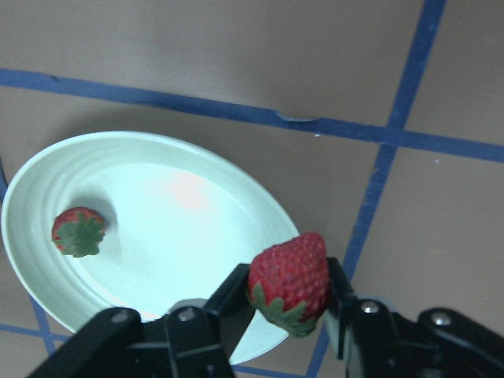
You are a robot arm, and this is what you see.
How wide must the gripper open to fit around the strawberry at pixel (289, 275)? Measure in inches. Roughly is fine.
1 inch
